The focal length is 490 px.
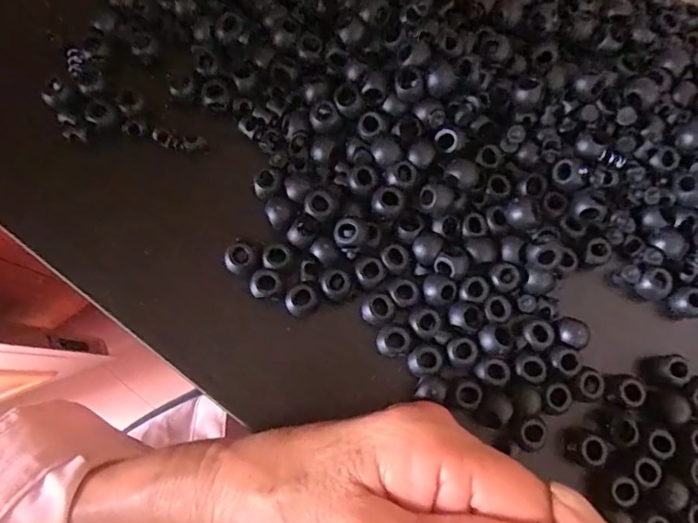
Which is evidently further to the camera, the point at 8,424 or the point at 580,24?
the point at 580,24

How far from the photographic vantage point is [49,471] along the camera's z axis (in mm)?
188

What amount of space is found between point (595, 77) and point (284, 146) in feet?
0.503

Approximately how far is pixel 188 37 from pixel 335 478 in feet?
0.717

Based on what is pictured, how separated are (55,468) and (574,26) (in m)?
0.305

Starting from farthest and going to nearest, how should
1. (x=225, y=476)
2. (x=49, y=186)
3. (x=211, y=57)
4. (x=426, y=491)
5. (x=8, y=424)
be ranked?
(x=49, y=186) → (x=211, y=57) → (x=8, y=424) → (x=225, y=476) → (x=426, y=491)

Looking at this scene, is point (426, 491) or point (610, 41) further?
point (610, 41)

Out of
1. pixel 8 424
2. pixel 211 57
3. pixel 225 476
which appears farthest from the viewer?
pixel 211 57

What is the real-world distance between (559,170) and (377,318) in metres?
0.111

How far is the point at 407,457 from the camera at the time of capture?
147mm

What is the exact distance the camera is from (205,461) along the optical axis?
175mm

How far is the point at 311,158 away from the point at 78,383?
88.8 cm

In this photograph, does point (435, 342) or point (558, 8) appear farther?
point (558, 8)

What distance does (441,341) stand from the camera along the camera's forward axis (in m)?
0.220

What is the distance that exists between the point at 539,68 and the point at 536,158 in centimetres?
4.2

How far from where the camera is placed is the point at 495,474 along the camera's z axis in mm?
147

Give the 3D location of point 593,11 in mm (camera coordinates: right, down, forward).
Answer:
(126, -129, 255)

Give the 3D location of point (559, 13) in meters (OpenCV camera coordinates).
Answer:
(0.106, -0.125, 0.250)

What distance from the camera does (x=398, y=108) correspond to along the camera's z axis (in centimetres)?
22.9

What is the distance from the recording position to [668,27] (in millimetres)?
258

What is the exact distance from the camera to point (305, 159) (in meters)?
0.239

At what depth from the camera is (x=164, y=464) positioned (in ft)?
0.584

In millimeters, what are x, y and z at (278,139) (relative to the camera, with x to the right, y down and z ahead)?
(-34, -59, 241)
